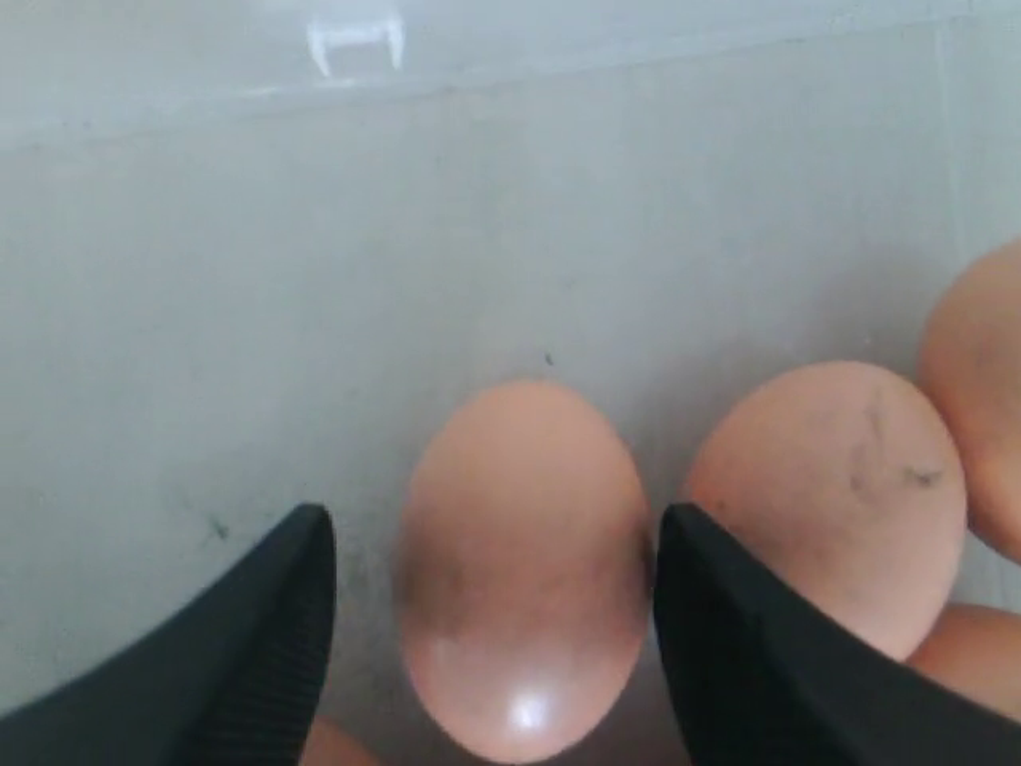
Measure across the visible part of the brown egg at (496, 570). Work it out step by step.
Actual span: about 3.9 cm
Edge pixels: (394, 566), (648, 577)
Span in pixels = sqrt((648 - 394)^2 + (577 - 566)^2) = 254 px
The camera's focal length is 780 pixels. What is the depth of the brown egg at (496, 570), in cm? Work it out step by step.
Depth = focal length * actual span / span in pixels = 780 * 3.9 / 254 = 12.0 cm
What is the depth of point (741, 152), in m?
0.162
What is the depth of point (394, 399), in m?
0.157
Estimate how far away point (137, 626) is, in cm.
15.2
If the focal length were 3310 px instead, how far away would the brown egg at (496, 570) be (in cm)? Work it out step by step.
Depth = focal length * actual span / span in pixels = 3310 * 3.9 / 254 = 50.8 cm
